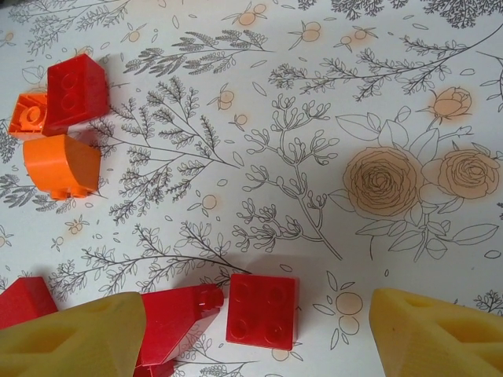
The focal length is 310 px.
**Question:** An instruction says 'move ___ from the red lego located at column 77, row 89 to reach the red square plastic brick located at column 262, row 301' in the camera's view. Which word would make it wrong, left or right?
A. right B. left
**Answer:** B

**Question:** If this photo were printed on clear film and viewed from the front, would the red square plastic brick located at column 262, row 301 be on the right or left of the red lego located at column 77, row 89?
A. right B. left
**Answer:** A

